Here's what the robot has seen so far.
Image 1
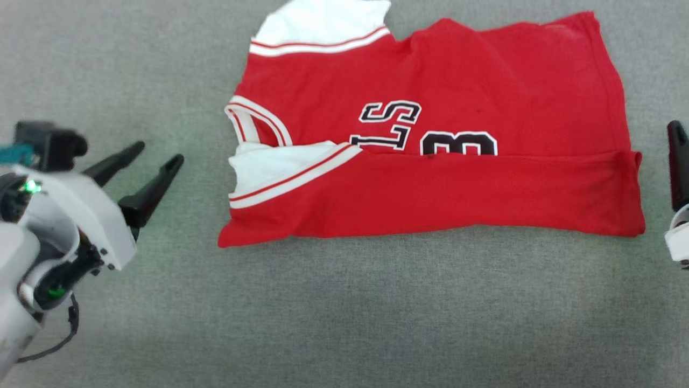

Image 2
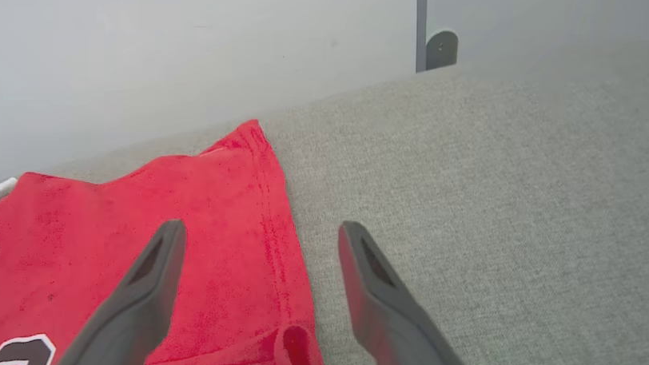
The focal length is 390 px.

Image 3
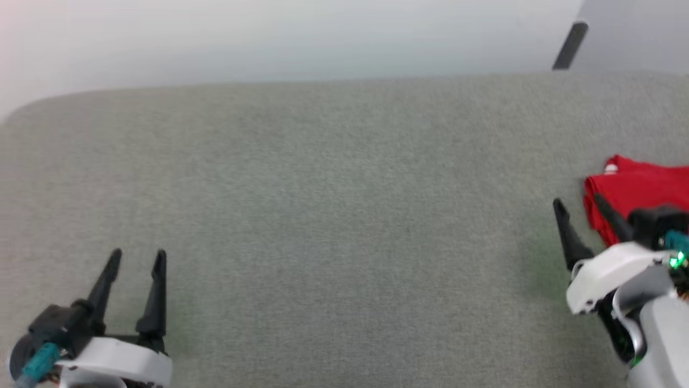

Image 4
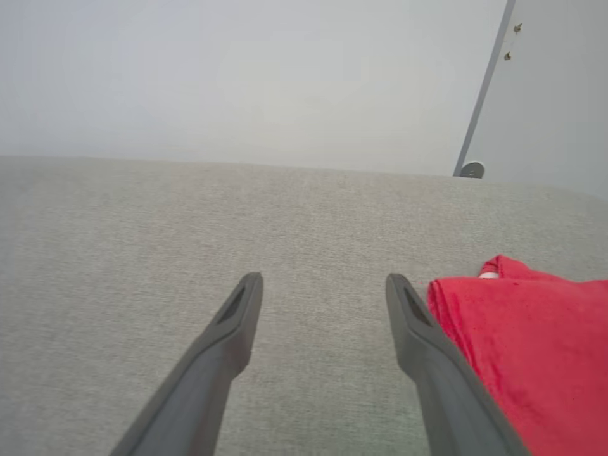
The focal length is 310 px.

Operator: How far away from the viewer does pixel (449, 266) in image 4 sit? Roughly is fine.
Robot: around 234 mm
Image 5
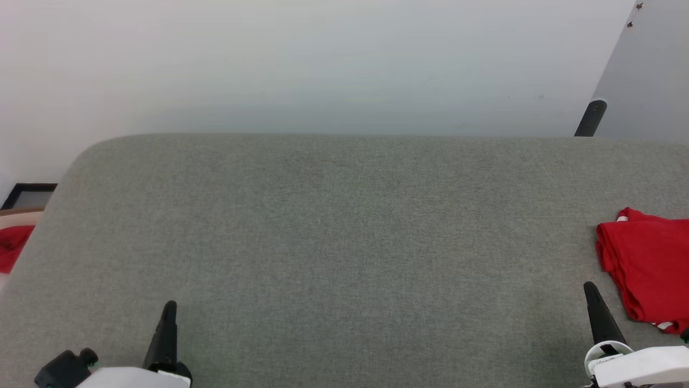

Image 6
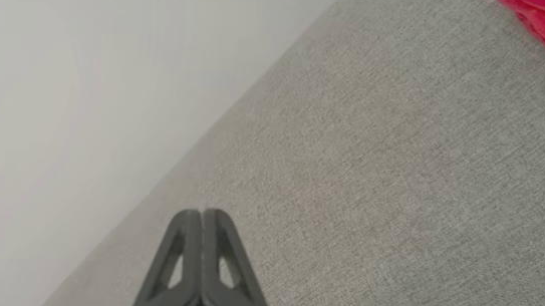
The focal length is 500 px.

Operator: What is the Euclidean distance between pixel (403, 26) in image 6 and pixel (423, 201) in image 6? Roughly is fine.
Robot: around 135 mm
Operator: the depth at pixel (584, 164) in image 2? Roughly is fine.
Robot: around 249 mm
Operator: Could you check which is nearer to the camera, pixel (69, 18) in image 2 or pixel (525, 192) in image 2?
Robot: pixel (525, 192) in image 2
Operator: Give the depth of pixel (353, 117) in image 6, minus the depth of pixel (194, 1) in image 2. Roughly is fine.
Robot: -143 mm
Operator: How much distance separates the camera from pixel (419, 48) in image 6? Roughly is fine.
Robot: around 293 mm
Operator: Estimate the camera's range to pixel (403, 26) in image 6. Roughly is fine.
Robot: around 319 mm
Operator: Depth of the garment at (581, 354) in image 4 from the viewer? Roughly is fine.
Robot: around 143 mm
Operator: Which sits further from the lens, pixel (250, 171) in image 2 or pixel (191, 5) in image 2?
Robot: pixel (191, 5) in image 2
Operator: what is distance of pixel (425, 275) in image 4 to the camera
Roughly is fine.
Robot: around 227 mm
